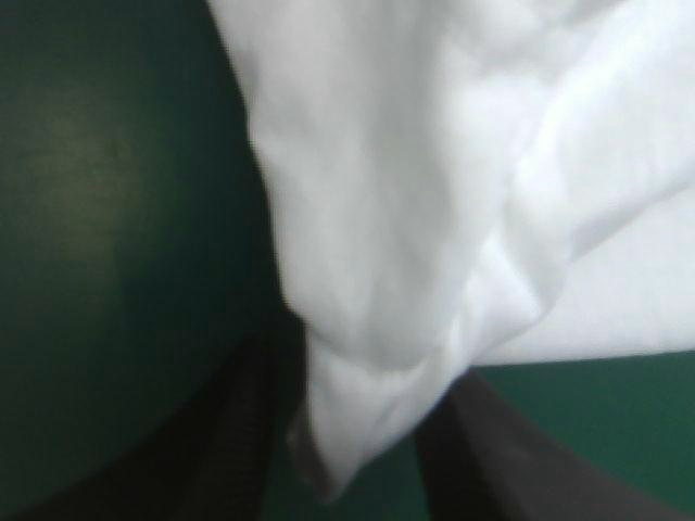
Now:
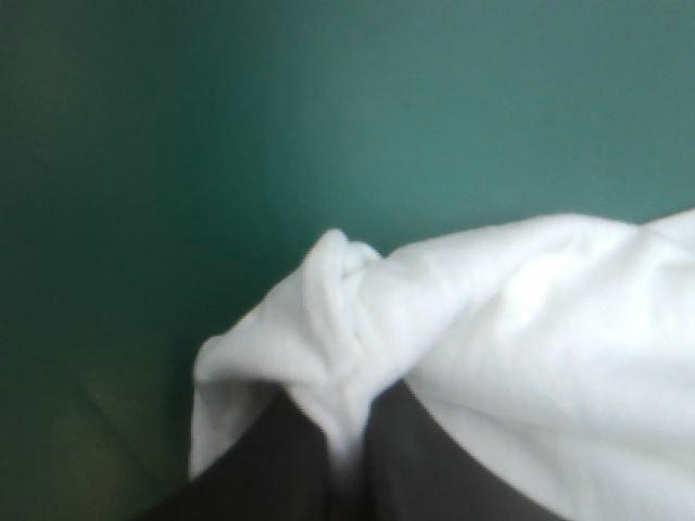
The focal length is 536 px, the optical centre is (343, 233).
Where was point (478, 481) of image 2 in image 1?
on the gripper
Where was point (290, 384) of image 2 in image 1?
moved
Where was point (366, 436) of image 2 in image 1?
on the gripper
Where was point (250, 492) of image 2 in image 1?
on the gripper
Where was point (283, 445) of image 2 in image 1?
on the gripper
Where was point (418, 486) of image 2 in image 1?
on the gripper
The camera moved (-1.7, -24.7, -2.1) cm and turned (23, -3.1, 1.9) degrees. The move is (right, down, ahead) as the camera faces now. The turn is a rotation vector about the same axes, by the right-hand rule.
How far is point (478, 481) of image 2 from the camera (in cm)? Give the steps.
In image 1: it moves with the camera, so can't triangulate
Depth by eye ≈ 6.6 cm
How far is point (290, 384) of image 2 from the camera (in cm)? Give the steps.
In image 1: it moved, so can't triangulate
Depth by eye ≈ 9.3 cm
